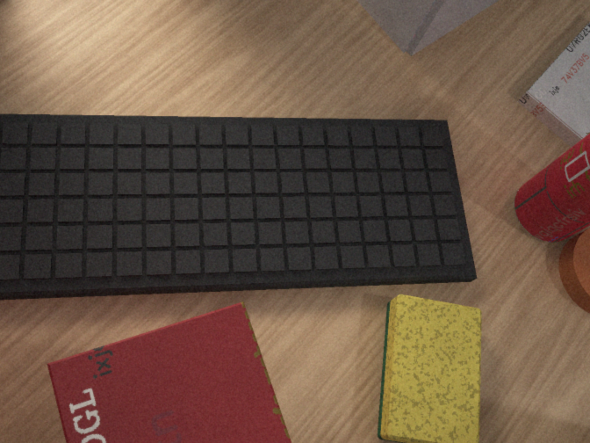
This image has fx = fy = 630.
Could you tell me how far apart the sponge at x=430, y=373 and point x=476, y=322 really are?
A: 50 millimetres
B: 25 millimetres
A
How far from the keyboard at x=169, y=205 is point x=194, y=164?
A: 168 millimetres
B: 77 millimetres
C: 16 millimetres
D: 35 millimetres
D
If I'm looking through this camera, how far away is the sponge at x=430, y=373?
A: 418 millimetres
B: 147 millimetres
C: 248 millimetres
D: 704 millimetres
A
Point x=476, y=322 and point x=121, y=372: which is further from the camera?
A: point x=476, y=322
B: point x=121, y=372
A
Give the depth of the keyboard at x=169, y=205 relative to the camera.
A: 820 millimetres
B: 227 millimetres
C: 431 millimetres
C
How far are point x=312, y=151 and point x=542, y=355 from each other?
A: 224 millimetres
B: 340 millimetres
A
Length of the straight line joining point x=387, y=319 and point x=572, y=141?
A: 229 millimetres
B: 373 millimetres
A
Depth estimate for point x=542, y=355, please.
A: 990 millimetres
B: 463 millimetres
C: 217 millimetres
B
